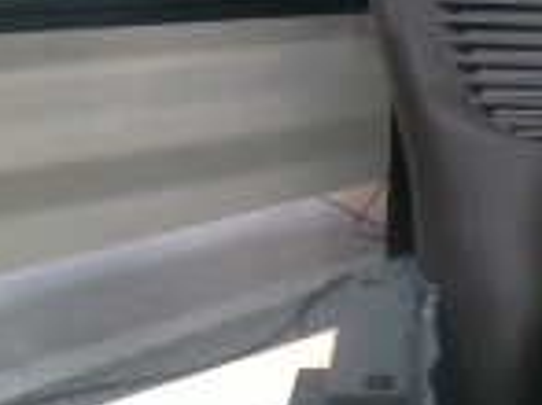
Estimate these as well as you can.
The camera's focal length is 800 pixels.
### What is the depth value of the point at (x=116, y=141), in m?
1.42

### How far is the point at (x=82, y=292) from where the picture was taken, in m?
1.79

### The point at (x=123, y=141) vs the point at (x=436, y=38): is the first one nearer the camera? (yes/no)
No.

